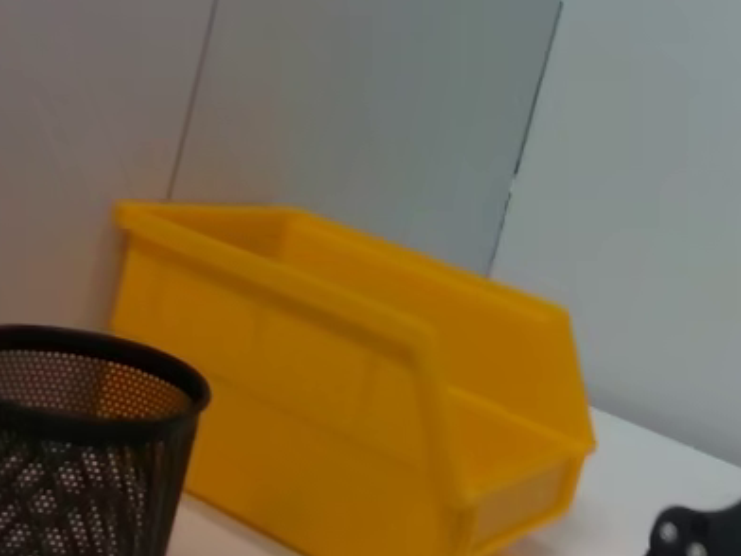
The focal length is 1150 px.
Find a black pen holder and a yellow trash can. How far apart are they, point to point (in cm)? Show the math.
Black pen holder: at (42, 473), depth ≈ 32.5 cm
Yellow trash can: at (356, 405), depth ≈ 48.8 cm
Offset across the image ≈ 7.0 cm
Depth offset = 48.8 − 32.5 = 16.3 cm
Total distance = √(offset across the image² + depth offset²) = √(7.0² + 16.3²) = 17.7 cm
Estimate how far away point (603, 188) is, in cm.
91.5
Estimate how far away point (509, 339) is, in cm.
59.1
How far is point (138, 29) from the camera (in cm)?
53.4
